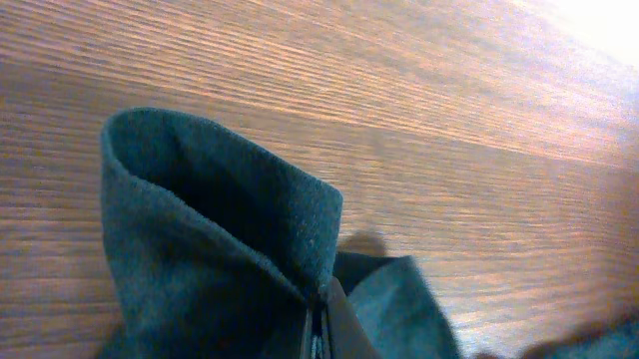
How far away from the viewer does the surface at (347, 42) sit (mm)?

It's 168 mm away.

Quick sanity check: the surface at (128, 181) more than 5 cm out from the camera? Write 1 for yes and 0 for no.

1

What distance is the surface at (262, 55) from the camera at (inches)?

Maybe 5.7 in.

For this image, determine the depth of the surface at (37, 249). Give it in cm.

Looks like 9.8 cm.

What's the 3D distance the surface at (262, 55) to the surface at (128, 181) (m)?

My estimate is 0.080 m.

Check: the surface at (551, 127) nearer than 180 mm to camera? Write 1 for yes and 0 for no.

0

